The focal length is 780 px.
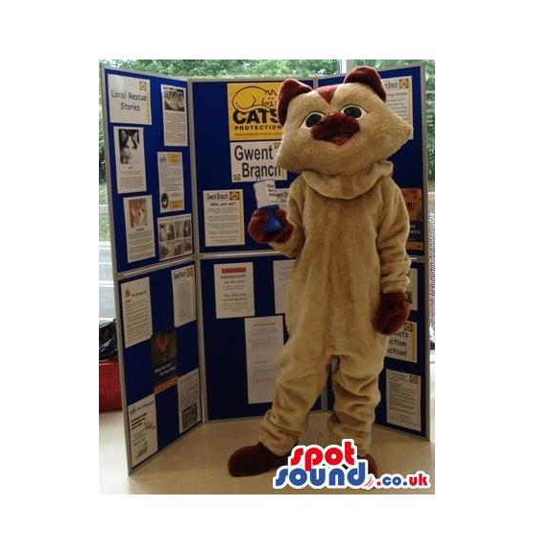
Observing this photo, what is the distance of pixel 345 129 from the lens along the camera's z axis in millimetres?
2675

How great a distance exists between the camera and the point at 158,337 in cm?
330

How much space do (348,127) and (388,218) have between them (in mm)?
381

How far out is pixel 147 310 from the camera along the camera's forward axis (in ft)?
10.6

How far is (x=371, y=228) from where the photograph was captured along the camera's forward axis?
2829mm

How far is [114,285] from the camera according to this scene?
119 inches

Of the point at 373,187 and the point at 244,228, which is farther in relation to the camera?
the point at 244,228

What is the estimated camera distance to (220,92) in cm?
333

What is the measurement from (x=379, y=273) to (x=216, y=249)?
0.90 m

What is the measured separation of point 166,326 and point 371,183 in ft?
3.68

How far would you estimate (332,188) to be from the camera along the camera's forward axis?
2.79 meters

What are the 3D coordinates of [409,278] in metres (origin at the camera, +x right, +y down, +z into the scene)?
(0.53, 0.01, 3.17)

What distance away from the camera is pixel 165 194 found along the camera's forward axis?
3252 millimetres

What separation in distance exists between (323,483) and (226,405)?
3.15 feet

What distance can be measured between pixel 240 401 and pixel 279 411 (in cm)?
60

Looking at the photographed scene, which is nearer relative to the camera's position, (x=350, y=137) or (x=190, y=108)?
(x=350, y=137)

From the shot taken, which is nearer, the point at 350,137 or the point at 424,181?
the point at 350,137

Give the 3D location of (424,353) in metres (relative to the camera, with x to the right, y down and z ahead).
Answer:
(0.63, 0.33, 3.37)

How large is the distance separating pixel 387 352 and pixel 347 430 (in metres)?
0.57

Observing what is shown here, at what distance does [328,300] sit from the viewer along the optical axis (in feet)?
9.50

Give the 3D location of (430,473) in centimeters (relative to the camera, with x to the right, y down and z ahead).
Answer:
(59, 76, 304)
